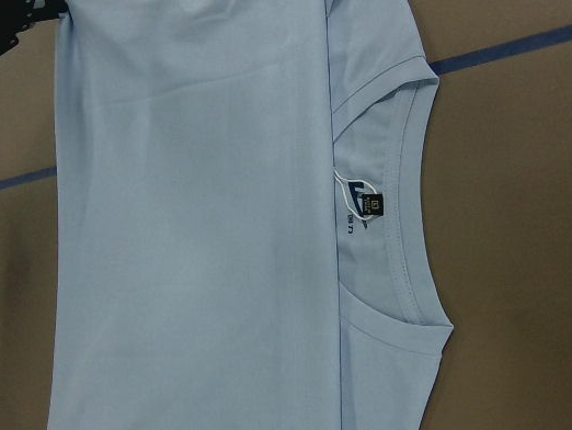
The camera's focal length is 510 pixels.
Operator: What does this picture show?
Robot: It shows a light blue shirt being folded on a brown surface marked with dark blue lines.
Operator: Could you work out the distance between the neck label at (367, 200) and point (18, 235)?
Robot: about 39.5 cm
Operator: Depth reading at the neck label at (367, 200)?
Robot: about 34.3 cm
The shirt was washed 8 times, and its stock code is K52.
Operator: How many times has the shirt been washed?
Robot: The shirt has been washed 8 times.
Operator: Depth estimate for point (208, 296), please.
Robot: about 39.9 cm
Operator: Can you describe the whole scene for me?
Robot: A light blue short-sleeved shirt lies partly folded over itself on a brown surface, with its neckline toward the right. A small dark tag and a dark printed mark can be seen inside the neck. Dark blue lines run across the surface, and part of a black object shows in the top left corner.
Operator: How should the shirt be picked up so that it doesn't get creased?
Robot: Grip the fabric gently by its edges and lift it slowly without bunching it.
